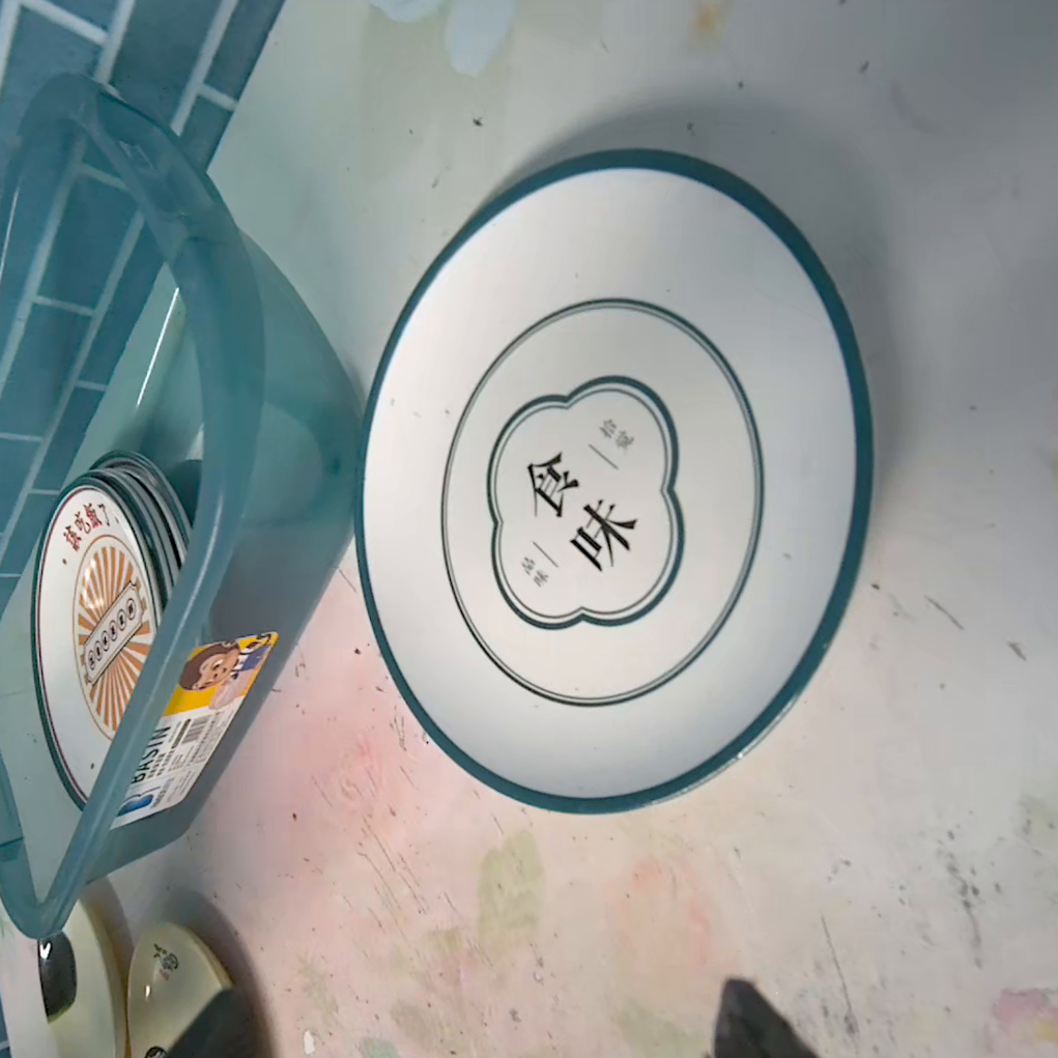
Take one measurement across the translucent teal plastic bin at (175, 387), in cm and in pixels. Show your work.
Real span ≈ 30.5 cm
Opposite edges: (91, 878), (203, 173)
Span in pixels = √((203 - 91)² + (878 - 173)²) = 714 px
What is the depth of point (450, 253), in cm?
24.4
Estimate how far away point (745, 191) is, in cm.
18.4
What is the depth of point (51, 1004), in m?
0.571
